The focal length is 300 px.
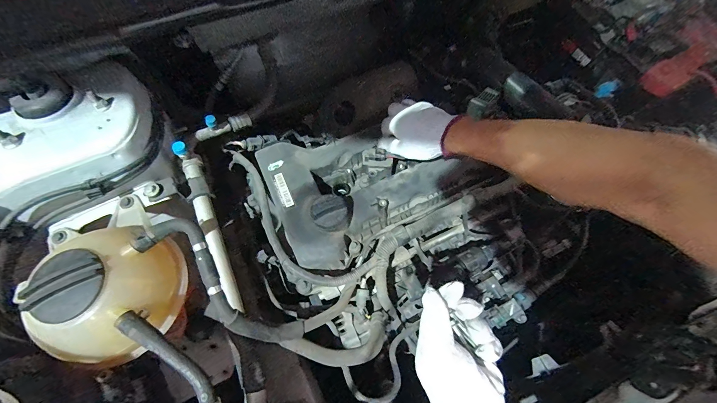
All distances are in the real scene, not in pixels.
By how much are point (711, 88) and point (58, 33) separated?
1.012m

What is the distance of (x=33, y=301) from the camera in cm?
29.8

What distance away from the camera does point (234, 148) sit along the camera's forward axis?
60.2 centimetres

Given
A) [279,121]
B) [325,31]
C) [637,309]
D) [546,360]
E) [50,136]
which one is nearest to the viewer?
[50,136]

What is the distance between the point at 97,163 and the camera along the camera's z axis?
389 millimetres

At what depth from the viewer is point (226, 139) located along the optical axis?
754mm

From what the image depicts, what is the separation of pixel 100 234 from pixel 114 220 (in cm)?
3.8

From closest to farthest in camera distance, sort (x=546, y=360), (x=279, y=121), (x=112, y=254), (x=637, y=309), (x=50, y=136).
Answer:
(x=112, y=254) < (x=50, y=136) < (x=546, y=360) < (x=637, y=309) < (x=279, y=121)

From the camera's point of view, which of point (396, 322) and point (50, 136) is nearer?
point (50, 136)

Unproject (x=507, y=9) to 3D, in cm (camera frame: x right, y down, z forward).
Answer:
(31.9, -41.1, 65.0)

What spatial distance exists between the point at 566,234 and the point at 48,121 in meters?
0.828

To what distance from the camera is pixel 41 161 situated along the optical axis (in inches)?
14.72

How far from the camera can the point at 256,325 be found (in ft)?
1.210

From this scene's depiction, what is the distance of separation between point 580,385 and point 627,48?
1.840ft

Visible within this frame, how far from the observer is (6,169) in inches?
14.40

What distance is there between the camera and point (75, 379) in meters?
0.335

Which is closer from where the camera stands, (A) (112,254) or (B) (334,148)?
(A) (112,254)

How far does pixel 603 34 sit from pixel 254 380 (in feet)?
2.603

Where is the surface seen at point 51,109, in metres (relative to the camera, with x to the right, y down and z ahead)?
(-0.395, -0.119, 0.391)

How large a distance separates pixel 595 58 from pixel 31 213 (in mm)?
946

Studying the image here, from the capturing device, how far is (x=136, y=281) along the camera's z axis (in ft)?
1.132

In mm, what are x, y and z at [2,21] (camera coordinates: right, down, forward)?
(-446, -226, 380)
